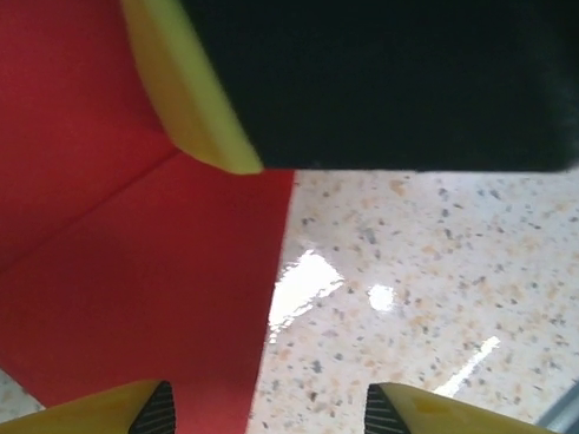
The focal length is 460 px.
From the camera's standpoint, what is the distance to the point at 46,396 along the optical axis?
0.11 metres

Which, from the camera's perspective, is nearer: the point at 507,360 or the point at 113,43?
the point at 113,43

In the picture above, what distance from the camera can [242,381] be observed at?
4.95 inches

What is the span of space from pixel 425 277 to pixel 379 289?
17mm

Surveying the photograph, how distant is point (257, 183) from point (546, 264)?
11.3cm

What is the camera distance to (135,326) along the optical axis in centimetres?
11.3

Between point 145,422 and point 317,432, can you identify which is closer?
point 145,422

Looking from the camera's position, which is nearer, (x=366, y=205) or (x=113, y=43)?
(x=113, y=43)

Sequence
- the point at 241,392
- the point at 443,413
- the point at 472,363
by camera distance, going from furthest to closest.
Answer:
1. the point at 472,363
2. the point at 241,392
3. the point at 443,413

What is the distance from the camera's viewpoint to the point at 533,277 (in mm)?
165

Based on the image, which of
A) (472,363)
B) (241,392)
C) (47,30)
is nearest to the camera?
(47,30)

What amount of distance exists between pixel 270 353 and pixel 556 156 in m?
0.10

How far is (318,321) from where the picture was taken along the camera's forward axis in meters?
0.13

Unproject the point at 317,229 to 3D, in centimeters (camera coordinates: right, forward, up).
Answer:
(0.8, 13.0, -0.4)

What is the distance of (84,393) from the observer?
0.359ft

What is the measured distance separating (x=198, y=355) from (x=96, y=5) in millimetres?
88

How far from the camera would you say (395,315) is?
0.470ft

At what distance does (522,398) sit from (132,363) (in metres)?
0.14

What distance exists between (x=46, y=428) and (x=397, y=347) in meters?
0.11

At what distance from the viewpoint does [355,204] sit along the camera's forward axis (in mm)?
134

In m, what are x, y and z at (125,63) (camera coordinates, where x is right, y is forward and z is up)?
(-0.038, 0.105, 0.036)

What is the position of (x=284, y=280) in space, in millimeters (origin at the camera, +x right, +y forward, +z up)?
(-1, 128, -18)

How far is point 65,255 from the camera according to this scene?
10.5 centimetres
